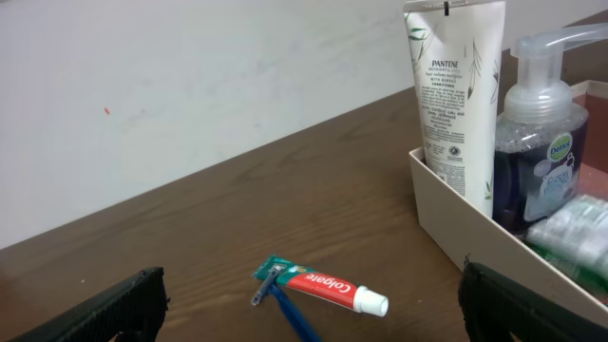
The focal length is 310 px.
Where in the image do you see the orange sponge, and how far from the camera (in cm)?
Orange sponge not visible
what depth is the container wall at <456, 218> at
About 23.7cm
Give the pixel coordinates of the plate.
Plate not found
